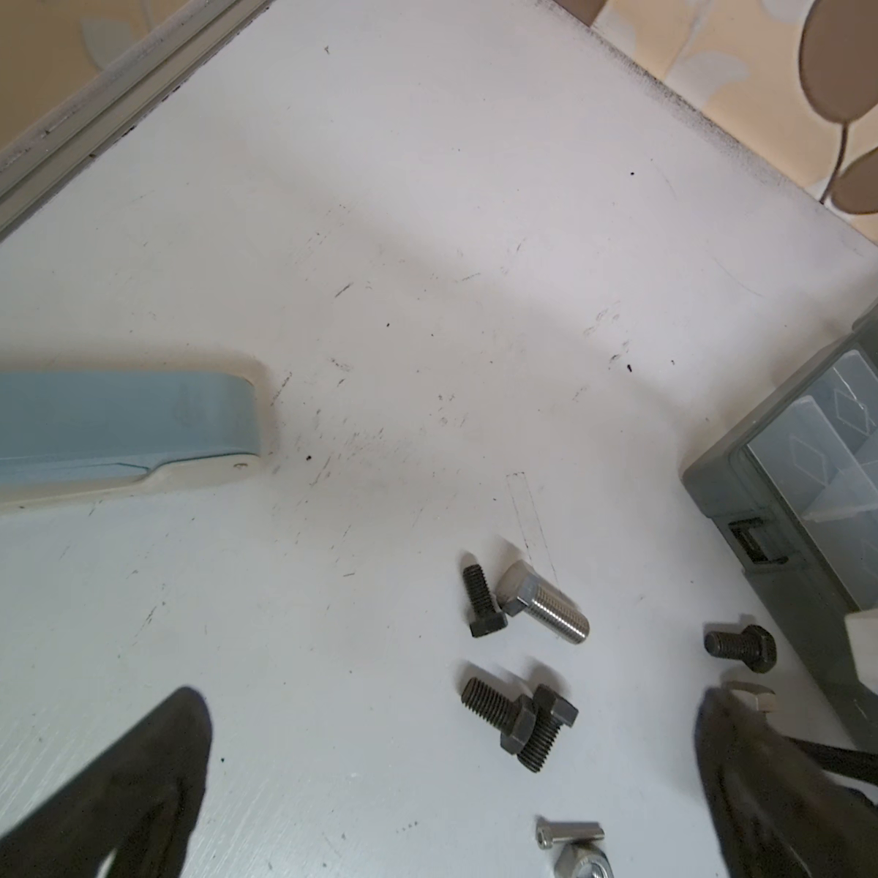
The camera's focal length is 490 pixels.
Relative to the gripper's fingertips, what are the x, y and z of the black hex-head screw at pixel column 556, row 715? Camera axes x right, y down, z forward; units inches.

[1.9, 2.9, 5.5]

